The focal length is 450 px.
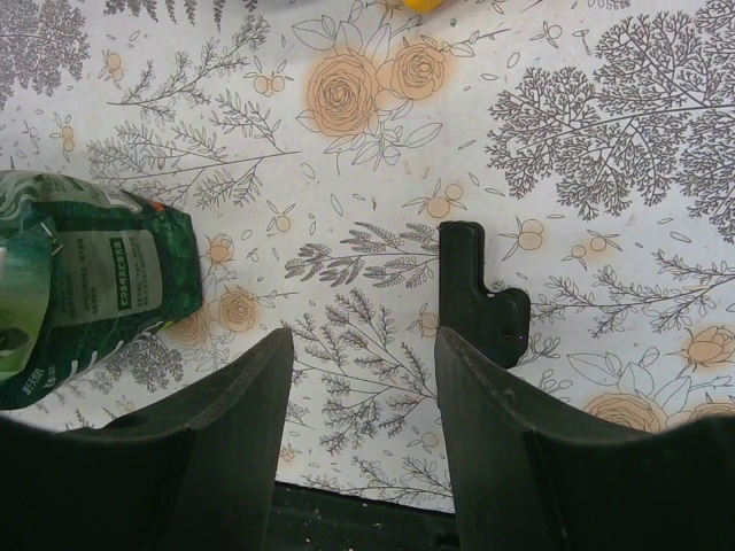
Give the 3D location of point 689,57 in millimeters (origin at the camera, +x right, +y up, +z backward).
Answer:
(134, 92, -185)

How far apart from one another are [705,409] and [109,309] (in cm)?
28.4

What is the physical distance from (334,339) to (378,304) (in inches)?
1.37

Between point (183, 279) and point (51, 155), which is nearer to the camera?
point (183, 279)

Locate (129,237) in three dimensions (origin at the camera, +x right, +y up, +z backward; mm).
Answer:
(-121, 22, -227)

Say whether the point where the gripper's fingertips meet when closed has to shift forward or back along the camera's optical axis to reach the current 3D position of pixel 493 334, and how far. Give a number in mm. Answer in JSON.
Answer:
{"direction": "forward", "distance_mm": 74}

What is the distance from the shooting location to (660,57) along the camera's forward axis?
18.8 cm

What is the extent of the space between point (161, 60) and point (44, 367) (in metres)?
0.185

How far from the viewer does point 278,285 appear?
0.879 ft

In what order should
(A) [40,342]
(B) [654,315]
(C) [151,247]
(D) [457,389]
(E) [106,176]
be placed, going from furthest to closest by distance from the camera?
(E) [106,176] > (C) [151,247] > (B) [654,315] > (A) [40,342] > (D) [457,389]

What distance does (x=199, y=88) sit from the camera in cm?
26.0

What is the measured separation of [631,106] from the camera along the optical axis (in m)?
0.195

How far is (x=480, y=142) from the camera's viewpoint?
21.7 cm

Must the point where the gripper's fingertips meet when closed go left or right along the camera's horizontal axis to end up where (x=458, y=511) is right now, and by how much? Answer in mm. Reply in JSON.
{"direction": "right", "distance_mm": 24}

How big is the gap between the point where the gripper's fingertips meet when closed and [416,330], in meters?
0.100

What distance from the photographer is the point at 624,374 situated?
216mm

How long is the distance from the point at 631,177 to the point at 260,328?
0.214 metres

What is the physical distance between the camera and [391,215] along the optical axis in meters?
0.238

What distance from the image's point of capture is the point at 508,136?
21.3 centimetres

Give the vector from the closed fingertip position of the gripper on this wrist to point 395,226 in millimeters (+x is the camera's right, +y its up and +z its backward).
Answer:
(16, 48, -89)

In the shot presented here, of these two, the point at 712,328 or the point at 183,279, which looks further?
the point at 183,279

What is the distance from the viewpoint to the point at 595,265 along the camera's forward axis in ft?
0.693

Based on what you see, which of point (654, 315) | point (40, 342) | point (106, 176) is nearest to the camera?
point (40, 342)

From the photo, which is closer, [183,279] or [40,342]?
[40,342]

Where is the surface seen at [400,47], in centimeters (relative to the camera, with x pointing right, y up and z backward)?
(1.6, 11.5, -22.1)

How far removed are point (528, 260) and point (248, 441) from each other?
16.9 cm

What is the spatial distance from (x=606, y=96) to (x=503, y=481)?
187mm
